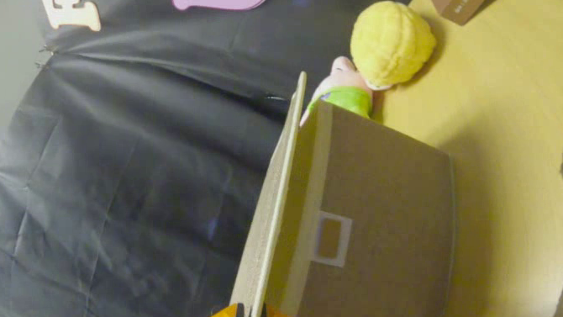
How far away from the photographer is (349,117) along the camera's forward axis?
0.234 meters

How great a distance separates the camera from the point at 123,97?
3.170 feet

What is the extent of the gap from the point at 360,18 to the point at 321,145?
361 millimetres

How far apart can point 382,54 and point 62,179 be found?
1092mm

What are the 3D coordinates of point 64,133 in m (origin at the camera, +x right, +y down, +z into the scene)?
(-0.872, -0.159, 0.871)

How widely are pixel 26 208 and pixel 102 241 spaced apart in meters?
0.421

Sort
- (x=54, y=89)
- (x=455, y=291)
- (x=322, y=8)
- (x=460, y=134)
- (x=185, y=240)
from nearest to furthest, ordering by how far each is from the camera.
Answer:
(x=455, y=291), (x=460, y=134), (x=322, y=8), (x=185, y=240), (x=54, y=89)

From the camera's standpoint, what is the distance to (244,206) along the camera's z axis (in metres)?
0.890

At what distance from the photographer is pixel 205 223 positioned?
844 millimetres

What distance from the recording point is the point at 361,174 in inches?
8.40

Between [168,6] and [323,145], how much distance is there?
86.5 cm

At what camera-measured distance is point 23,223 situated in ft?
2.305

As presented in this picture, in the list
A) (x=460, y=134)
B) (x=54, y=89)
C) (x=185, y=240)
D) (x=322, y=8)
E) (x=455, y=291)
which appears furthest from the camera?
(x=54, y=89)

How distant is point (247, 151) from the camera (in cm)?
96.8

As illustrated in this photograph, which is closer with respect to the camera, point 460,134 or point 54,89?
point 460,134

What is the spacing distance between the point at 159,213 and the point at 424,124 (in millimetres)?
813

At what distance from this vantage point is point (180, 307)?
2.370ft

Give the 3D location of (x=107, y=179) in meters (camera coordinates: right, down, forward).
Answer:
(-0.610, 0.066, 0.836)

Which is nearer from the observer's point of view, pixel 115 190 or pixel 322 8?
pixel 322 8

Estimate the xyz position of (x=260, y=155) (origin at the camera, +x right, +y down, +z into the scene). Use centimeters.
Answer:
(-7.4, -1.4, 96.7)

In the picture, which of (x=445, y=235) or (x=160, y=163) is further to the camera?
(x=160, y=163)

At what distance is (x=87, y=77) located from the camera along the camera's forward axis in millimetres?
968

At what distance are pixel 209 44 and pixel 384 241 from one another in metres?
0.921
